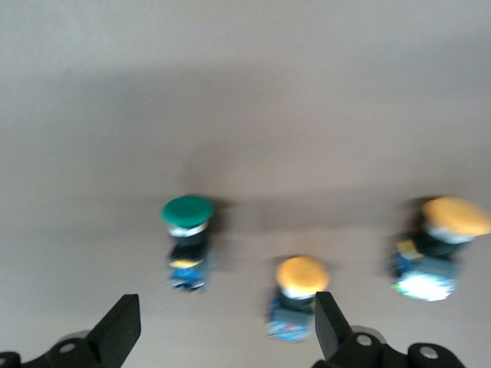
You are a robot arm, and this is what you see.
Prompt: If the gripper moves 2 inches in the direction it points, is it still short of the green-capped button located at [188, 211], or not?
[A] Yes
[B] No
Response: [A] Yes

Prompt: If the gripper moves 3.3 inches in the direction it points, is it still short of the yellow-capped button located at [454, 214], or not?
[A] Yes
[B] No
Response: [B] No

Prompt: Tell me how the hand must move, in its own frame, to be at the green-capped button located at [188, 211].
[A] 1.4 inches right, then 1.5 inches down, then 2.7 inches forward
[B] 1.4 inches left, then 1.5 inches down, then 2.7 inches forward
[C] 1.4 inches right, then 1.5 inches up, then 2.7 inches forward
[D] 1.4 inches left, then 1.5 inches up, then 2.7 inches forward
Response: [D] 1.4 inches left, then 1.5 inches up, then 2.7 inches forward

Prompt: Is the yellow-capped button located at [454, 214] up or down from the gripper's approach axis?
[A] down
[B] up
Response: [B] up

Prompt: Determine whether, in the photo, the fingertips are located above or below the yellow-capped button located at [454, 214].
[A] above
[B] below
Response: [B] below

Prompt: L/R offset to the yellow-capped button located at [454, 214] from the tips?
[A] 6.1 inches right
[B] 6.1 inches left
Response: [A] 6.1 inches right

